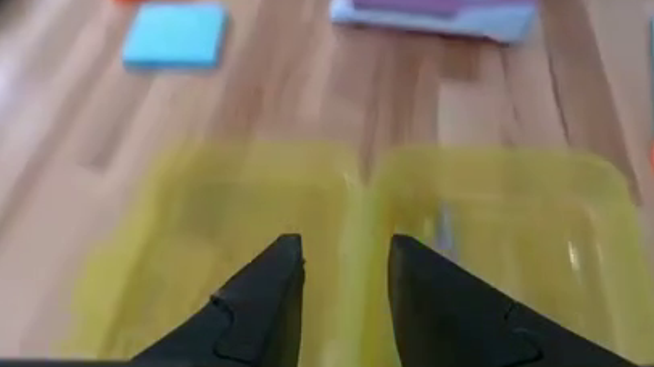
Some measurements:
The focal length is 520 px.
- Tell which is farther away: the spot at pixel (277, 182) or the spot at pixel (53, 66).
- the spot at pixel (53, 66)
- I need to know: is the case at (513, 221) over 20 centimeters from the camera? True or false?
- true
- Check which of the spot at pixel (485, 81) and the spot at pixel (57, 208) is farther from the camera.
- the spot at pixel (485, 81)
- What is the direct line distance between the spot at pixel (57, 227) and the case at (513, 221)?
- roughly 28.6 centimeters
